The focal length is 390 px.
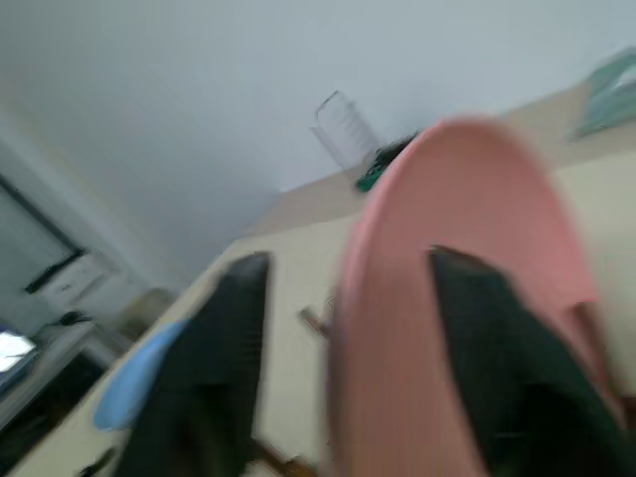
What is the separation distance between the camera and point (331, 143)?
0.709m

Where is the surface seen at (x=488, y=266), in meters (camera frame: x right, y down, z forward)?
(0.036, 0.006, 0.081)

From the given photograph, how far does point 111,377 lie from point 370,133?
2.157 feet

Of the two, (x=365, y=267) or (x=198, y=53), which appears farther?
(x=198, y=53)

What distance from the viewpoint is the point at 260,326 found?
0.080 meters

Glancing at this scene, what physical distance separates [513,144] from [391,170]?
6.7 centimetres

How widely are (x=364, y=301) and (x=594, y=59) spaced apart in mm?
595

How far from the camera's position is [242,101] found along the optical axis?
2.777 feet

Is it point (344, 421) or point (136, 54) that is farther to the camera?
point (136, 54)

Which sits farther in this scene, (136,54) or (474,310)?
(136,54)

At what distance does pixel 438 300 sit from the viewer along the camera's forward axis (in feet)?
0.279

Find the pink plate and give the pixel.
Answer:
[449,204]

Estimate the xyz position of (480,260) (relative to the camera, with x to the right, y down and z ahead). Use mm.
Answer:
(36, 5, 84)

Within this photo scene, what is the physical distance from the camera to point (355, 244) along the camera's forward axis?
8.7 cm

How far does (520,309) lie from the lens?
7.1 centimetres

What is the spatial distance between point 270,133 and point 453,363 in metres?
0.842

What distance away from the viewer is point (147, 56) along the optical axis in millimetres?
880

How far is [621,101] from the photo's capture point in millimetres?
405
